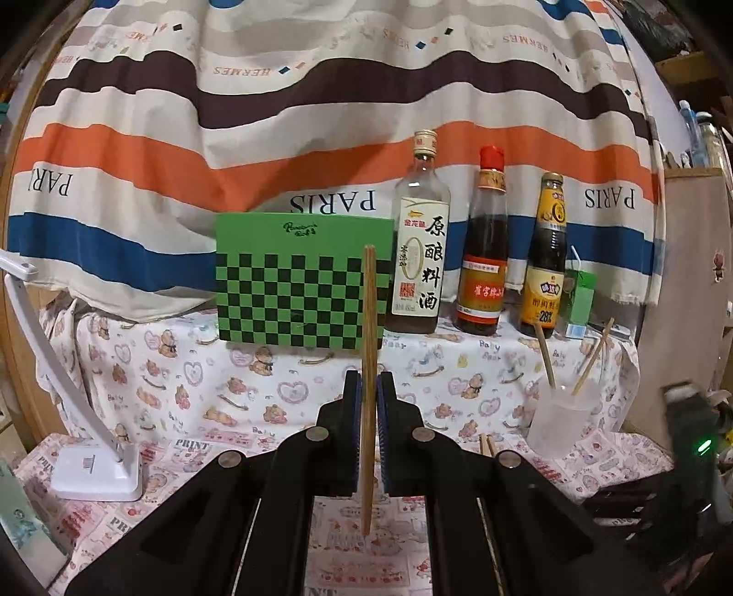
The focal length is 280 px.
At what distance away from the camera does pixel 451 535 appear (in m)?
0.043

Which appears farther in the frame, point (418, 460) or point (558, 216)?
point (558, 216)

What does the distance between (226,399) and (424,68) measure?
54.9 cm

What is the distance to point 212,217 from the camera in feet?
0.977

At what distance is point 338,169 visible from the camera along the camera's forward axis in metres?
0.353

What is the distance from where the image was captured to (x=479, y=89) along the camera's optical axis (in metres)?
0.302

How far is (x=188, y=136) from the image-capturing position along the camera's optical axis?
0.244m

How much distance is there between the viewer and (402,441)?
0.080 meters

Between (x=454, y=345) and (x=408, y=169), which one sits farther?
(x=408, y=169)

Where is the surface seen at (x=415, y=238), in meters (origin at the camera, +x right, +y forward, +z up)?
(0.058, 0.313, 0.078)

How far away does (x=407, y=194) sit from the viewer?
30.5 centimetres

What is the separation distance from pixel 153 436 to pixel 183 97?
0.471 meters

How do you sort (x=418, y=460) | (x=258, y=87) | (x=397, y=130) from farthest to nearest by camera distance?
(x=397, y=130), (x=258, y=87), (x=418, y=460)

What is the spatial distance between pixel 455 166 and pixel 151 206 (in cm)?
38.5

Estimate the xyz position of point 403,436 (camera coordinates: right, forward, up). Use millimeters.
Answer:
(12, 82, -41)

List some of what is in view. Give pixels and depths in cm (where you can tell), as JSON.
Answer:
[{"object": "frosted plastic cup", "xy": [561, 415], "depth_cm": 27.0}, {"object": "wooden chopstick", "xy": [369, 321]}, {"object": "white desk lamp", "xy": [99, 472]}, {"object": "small green carton", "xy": [580, 302], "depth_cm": 34.2}, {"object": "green checkered box", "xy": [303, 279], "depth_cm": 26.0}]

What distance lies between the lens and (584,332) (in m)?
0.350

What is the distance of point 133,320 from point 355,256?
0.996 ft
